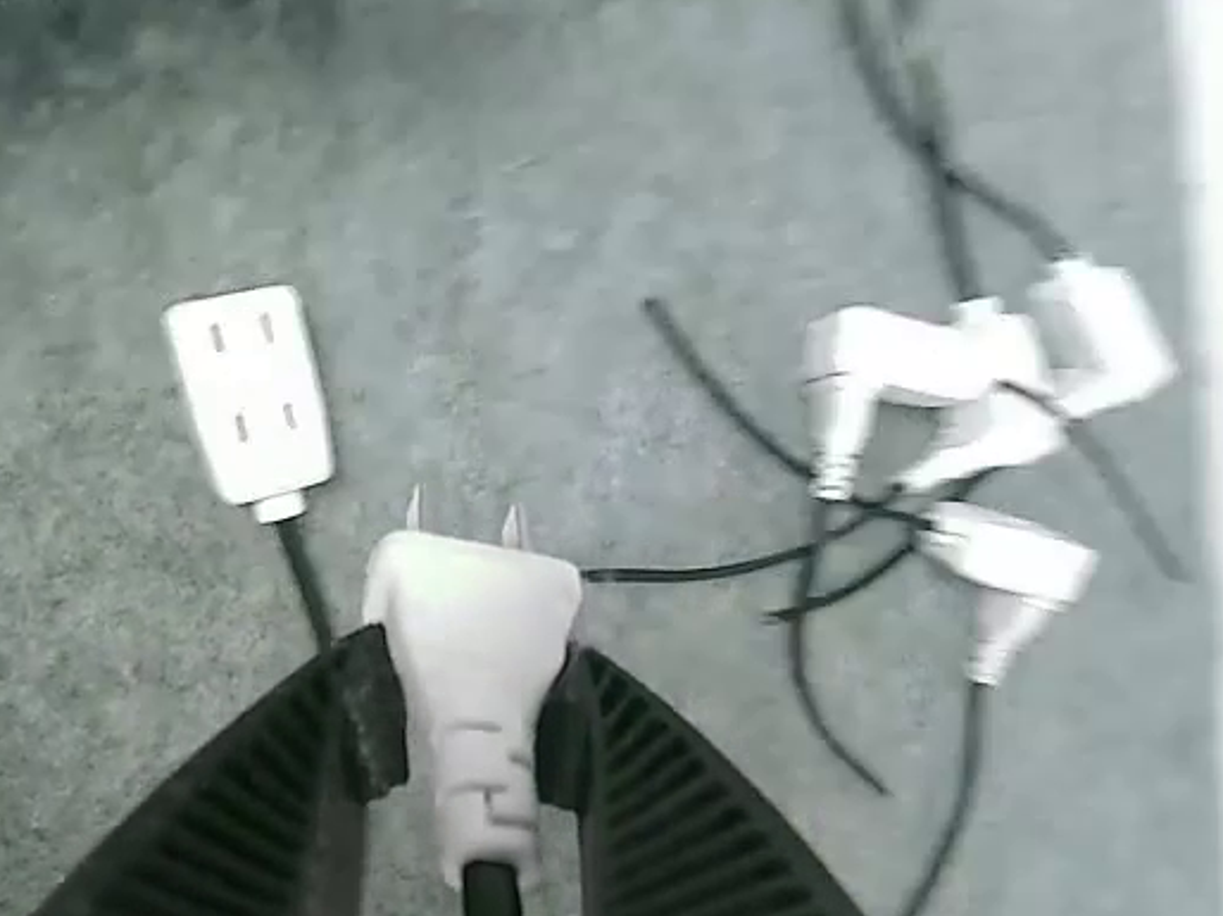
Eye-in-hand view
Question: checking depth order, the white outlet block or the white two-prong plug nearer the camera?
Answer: the white two-prong plug

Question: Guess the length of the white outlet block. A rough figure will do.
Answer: ~5 cm

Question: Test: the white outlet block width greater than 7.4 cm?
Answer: no

